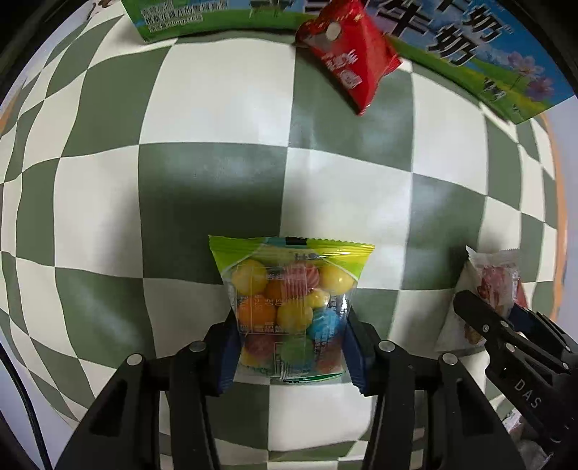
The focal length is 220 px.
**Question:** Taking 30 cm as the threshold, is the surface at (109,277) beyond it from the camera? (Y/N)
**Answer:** N.

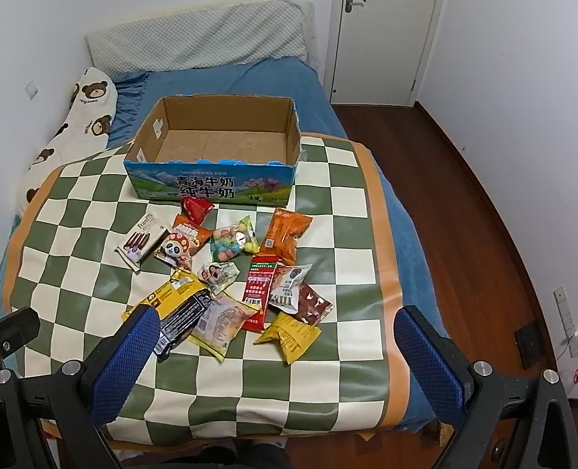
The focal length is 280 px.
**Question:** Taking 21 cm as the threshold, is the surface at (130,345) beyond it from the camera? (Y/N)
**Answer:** N.

